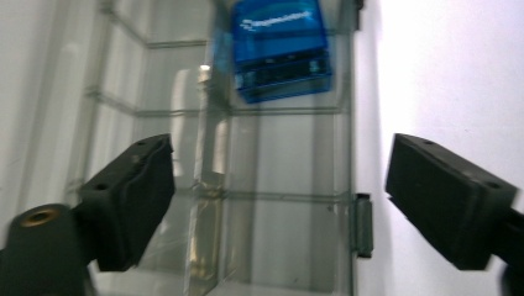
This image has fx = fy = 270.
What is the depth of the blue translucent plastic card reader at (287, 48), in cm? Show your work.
True span ≈ 4.8 cm
Edge pixels: (233, 52), (326, 46)
Span in pixels = √((326 - 233)² + (52 - 46)²) = 93 px
Distance = focal length · true span / span in pixels = 270 · 4.8 / 93 = 13.9 cm
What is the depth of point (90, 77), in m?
0.19
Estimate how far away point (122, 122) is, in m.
0.17
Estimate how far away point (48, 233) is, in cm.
5.6
